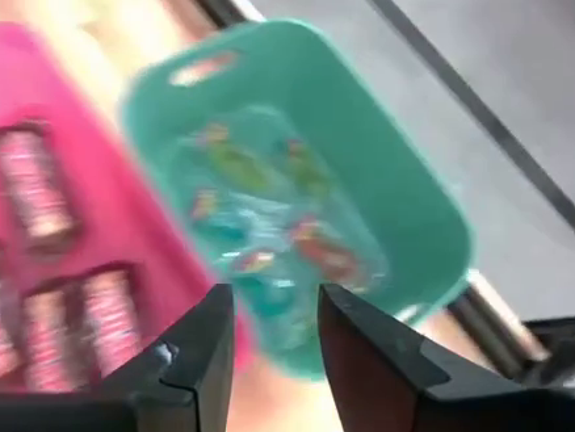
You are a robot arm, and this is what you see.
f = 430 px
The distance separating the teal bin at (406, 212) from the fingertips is 200 mm.
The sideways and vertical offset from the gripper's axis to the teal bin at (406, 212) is 95 mm right and 29 mm down.
